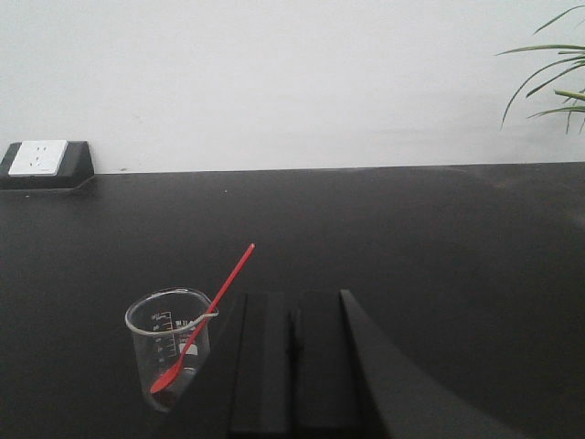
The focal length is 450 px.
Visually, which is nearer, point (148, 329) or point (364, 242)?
point (148, 329)

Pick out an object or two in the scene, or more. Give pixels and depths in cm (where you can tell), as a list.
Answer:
- beaker (168, 348)
- red stir stick (231, 278)
- black counter (411, 238): 61.6 cm

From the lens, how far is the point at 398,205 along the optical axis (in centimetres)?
72.6

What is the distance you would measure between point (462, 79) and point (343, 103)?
0.762 feet

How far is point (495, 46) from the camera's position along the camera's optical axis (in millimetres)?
852

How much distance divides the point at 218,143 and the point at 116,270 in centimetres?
40.1

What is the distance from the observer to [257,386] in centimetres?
8.1

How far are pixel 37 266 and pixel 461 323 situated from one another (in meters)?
0.485

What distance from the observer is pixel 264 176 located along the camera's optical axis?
869 mm

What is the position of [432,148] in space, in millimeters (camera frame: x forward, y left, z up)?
(928, -288, 114)

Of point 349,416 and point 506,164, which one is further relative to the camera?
point 506,164

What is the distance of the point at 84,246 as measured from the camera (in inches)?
23.54

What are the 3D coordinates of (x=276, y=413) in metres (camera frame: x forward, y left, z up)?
(0.075, 0.003, -0.035)

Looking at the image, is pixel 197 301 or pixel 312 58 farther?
pixel 312 58

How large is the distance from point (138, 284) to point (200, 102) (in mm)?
442

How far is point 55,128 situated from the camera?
0.852 metres

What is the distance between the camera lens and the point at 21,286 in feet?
1.673

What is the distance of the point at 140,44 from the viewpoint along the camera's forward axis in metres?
0.806
